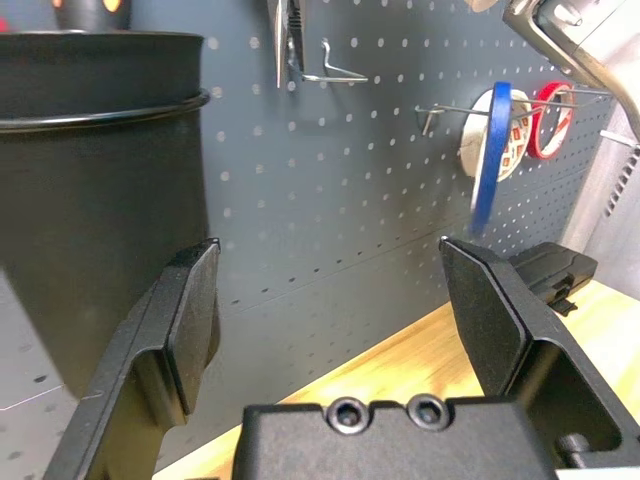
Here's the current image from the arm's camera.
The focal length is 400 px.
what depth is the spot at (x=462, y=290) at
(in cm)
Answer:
Somewhere near 11.8 cm.
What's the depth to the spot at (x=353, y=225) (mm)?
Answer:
Looks like 334 mm.
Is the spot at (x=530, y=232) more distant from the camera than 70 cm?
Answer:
No
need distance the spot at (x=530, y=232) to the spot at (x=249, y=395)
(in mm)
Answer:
I'd say 473 mm.
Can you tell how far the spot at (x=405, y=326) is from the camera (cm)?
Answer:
It's roughly 47.0 cm from the lens.
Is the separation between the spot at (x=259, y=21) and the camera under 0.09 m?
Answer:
No
